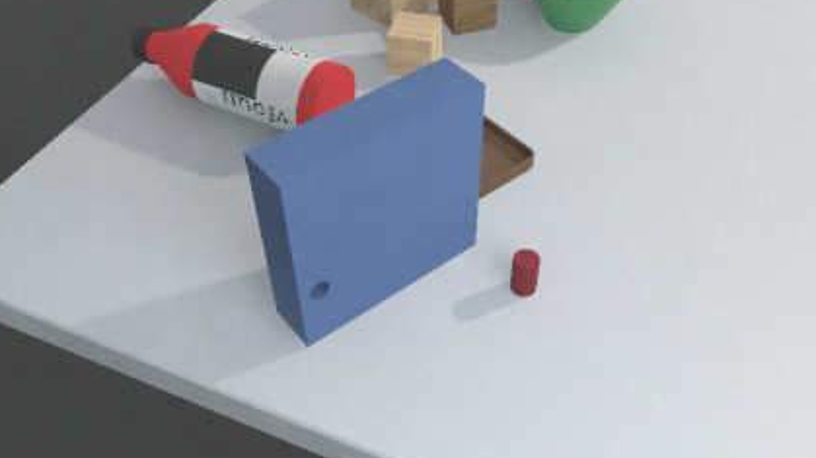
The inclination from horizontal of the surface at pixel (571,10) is 60°.
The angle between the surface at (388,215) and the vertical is 0°.
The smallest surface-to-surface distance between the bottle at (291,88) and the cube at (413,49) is 2.3 in.
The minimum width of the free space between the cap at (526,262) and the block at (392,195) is 1.5 in.
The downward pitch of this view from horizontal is 46°.
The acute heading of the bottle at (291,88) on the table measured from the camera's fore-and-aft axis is 61°.
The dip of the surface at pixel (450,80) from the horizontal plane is 0°.
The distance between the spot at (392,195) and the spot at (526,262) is 4.0 in.
